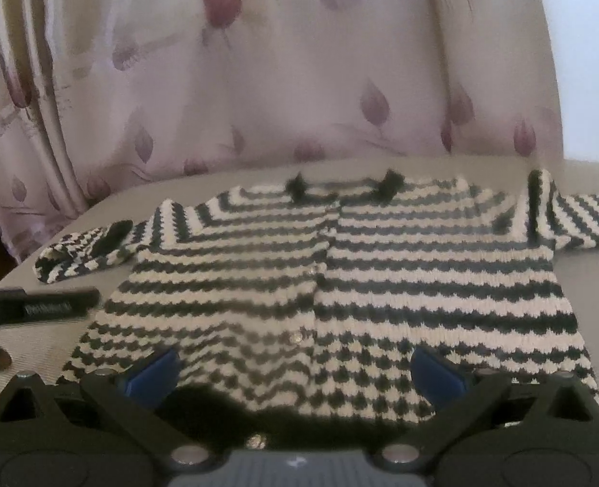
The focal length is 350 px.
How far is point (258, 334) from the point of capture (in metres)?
0.29

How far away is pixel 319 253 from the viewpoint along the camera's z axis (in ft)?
1.21

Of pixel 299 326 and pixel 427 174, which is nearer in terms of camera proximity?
pixel 299 326

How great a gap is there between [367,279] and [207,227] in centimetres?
26.2

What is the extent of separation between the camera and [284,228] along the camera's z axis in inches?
17.96

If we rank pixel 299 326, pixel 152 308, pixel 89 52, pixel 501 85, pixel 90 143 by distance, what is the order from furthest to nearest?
1. pixel 90 143
2. pixel 89 52
3. pixel 501 85
4. pixel 152 308
5. pixel 299 326

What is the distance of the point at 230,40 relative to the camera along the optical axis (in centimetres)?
58.4

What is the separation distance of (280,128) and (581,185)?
571mm

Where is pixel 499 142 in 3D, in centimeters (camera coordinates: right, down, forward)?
(38.4, -19.7, 59.3)

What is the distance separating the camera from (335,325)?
0.28 meters

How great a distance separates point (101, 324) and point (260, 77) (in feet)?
1.71

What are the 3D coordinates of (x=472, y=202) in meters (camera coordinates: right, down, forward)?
(0.229, -0.056, 0.436)

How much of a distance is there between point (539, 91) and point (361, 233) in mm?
483

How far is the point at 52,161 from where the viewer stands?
29.77 inches

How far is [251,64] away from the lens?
0.62m

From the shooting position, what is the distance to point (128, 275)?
426 mm

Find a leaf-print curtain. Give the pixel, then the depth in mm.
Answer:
(252,64), 617 mm

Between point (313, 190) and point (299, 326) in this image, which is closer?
point (299, 326)
